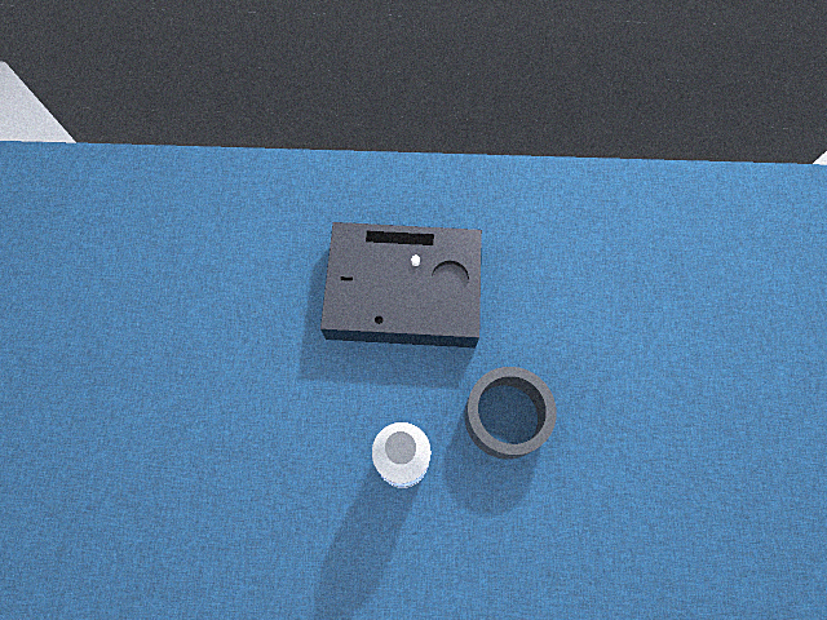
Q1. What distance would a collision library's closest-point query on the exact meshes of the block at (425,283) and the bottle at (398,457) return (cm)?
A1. Around 11 cm.

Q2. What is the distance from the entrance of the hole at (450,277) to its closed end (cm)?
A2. Around 1 cm.

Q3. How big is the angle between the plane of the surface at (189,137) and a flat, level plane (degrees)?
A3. Around 90°.

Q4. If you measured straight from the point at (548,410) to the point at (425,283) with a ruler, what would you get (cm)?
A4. Around 21 cm.

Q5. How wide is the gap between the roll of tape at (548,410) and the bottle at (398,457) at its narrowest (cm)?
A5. Around 5 cm.

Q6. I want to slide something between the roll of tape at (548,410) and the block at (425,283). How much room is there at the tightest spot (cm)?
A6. Around 4 cm.

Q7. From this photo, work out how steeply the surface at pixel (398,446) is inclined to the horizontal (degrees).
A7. Around 0°.

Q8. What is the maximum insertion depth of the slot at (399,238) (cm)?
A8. Around 3 cm.

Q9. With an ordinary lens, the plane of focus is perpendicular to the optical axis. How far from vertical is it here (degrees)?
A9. Around 70°.

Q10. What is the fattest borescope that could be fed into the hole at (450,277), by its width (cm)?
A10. Around 5 cm.

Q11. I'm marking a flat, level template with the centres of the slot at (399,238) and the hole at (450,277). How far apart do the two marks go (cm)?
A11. Around 8 cm.

